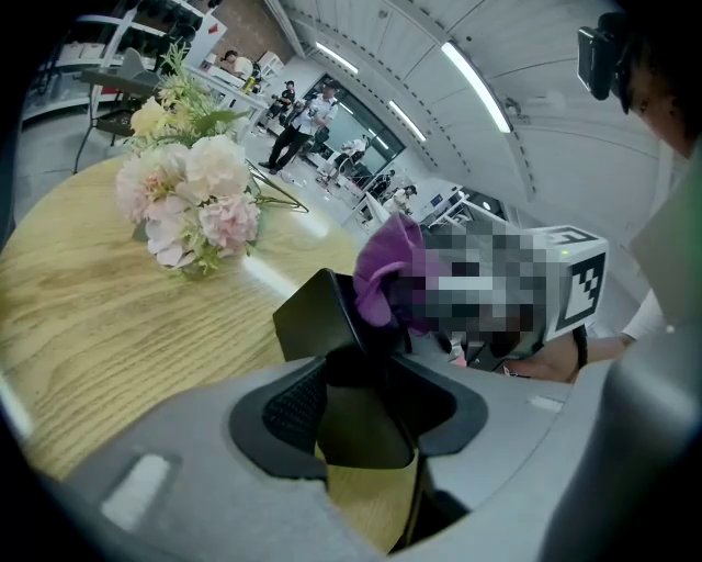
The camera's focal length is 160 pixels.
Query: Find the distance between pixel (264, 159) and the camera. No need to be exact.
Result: 89 in
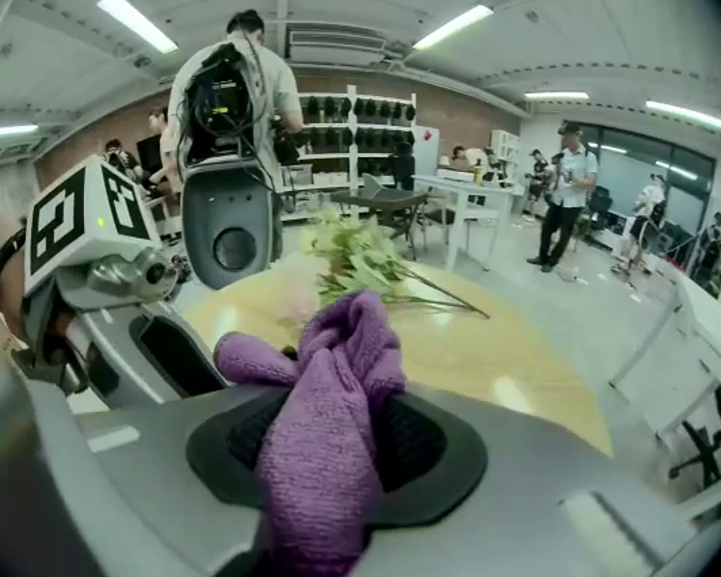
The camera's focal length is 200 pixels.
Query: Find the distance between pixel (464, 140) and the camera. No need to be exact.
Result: 137 in
